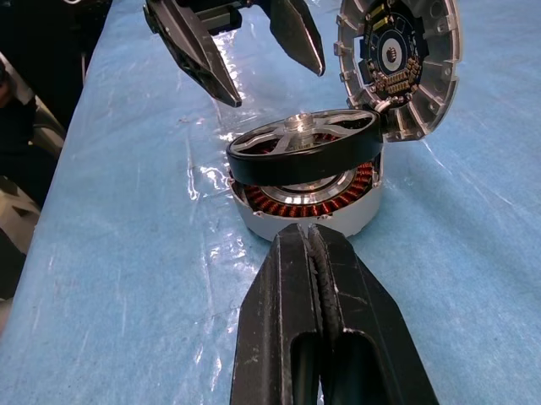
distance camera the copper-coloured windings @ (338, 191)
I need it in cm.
18.0cm
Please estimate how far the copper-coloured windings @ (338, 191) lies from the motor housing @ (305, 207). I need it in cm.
2.0cm
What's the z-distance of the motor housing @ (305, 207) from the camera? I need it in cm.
17.7cm
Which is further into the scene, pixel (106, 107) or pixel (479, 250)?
pixel (106, 107)
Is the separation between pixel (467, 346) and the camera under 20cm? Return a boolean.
true
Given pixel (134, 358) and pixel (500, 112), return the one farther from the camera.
pixel (500, 112)
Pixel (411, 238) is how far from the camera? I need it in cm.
17.9cm
